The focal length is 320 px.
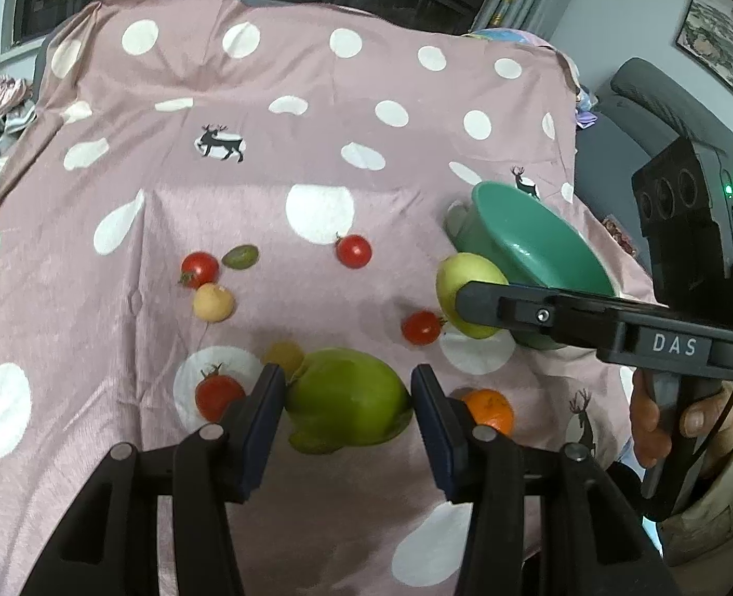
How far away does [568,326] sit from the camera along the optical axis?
0.105 m

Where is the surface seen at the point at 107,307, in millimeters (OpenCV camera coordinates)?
(-163, 7, 152)

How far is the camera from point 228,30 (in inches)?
14.23

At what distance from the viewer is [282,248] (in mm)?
268

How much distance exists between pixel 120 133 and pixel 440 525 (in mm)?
524

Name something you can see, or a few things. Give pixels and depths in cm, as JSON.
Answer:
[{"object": "cloth", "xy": [247, 201], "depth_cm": 25.9}]

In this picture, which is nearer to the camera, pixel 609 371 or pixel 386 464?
pixel 386 464

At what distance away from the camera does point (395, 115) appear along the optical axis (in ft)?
1.771

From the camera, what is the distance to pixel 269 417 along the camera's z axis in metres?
0.092

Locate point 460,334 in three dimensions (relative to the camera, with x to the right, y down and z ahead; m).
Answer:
(0.078, 0.031, 0.255)

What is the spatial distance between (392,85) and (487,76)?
0.247m

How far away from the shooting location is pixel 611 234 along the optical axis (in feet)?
1.945

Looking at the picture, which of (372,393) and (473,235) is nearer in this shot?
(372,393)

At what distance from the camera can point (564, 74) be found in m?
0.541

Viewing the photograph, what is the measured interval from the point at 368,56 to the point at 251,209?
0.480m

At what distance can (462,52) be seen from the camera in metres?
0.551

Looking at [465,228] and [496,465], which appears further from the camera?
[465,228]

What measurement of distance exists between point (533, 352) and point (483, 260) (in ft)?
0.599
